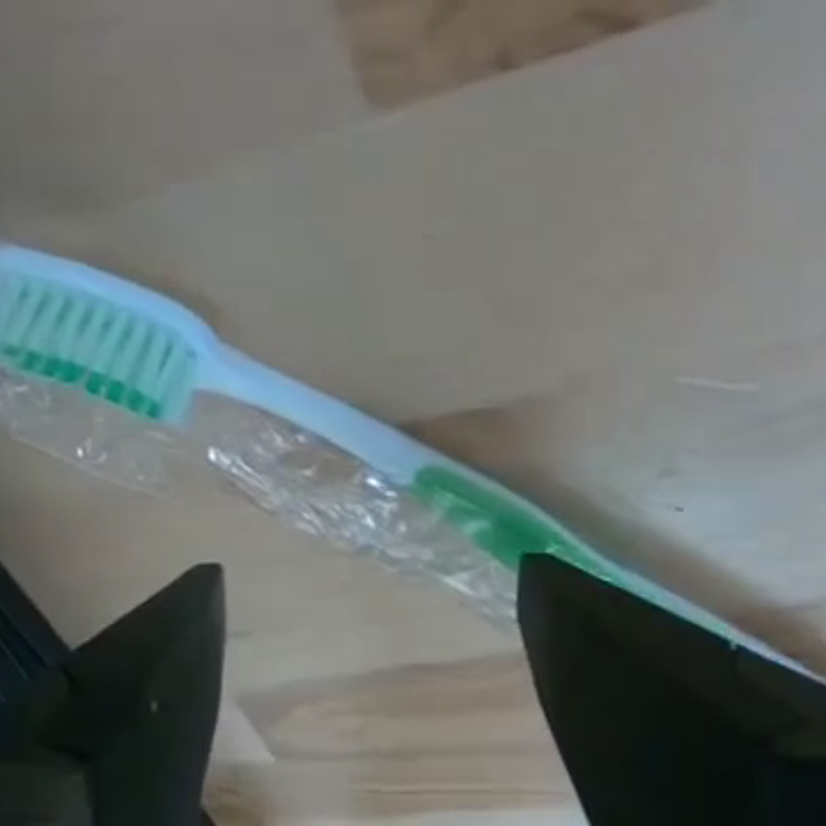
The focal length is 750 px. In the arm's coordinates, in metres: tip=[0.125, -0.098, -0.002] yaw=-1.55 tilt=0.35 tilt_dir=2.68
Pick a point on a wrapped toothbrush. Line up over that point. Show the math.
Wrapped toothbrush: at (260, 437)
Spot straight below the gripper: (389, 488)
Offset right in the picture ≈ -0.022 m
Offset up in the picture ≈ 0.007 m
Picture right, in the arm's axes = (cos(yaw), sin(yaw)) = (cos(-1.55), sin(-1.55)) = (0.021, -1.000)
Picture up, in the arm's axes = (-sin(yaw), cos(yaw)) = (1.000, 0.021)
Move = offset right * picture right + offset up * picture up = -0.022 * (0.021, -1.000) + 0.007 * (1.000, 0.021) = (0.007, 0.022) m
Goal = tip + move = (0.125, -0.098) + (0.007, 0.022) = (0.132, -0.076) m
Distance to move = sqrt(0.007^2 + 0.022^2) = 0.023 m
Lined up to begin with (within 0.02 m)? 0.023 >= 0.02, so no
